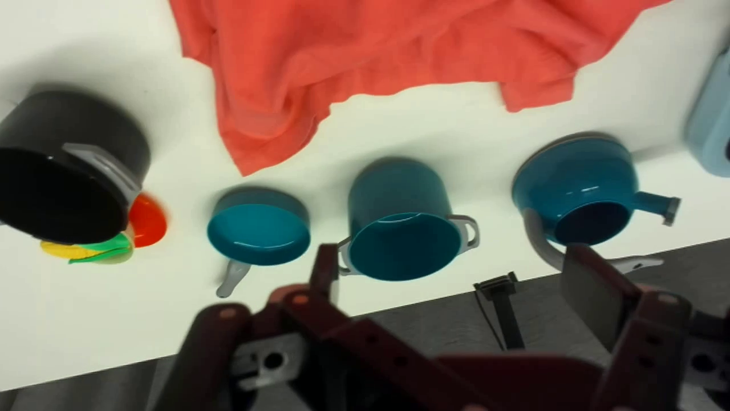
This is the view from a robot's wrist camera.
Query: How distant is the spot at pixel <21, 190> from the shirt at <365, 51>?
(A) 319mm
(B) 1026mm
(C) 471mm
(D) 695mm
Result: (A) 319mm
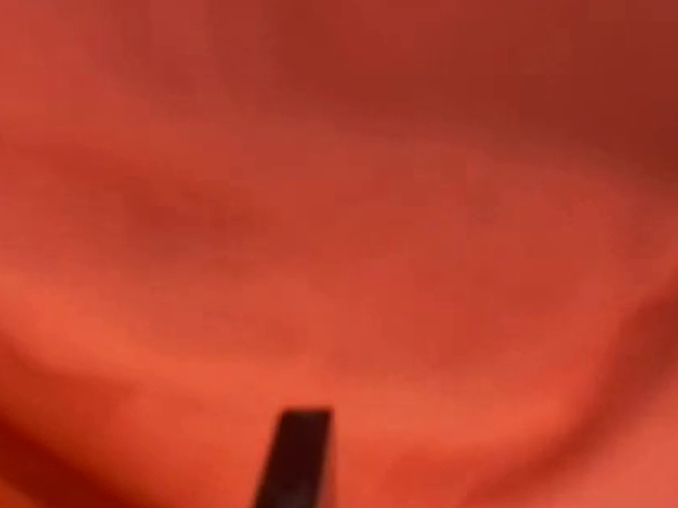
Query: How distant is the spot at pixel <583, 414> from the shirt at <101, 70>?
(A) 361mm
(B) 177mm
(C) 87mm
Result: (C) 87mm
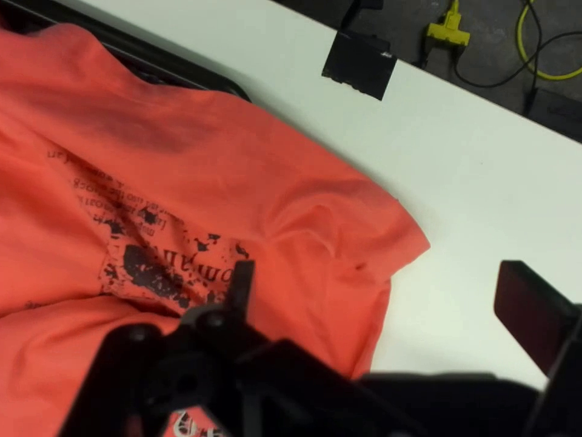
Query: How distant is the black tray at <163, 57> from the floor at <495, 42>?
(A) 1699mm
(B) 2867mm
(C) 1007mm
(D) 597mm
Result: (C) 1007mm
